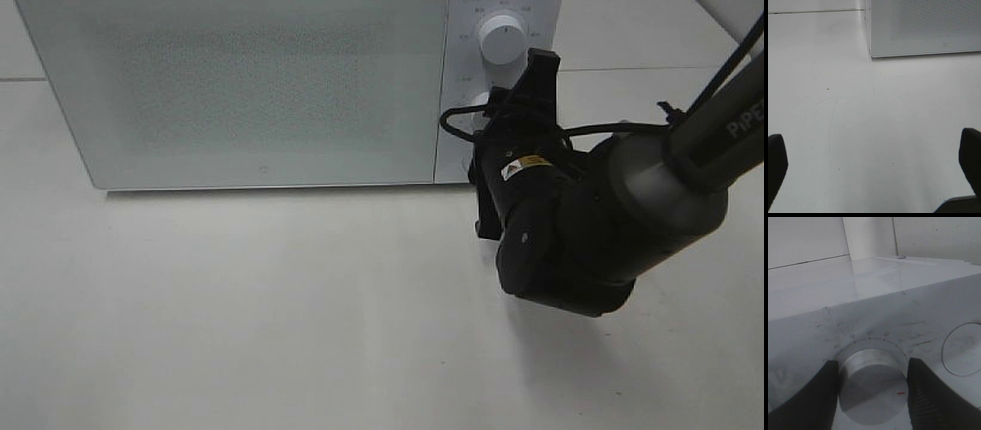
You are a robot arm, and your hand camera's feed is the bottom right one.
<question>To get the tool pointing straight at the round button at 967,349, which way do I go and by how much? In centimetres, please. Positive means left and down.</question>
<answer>(-5.9, -0.3)</answer>
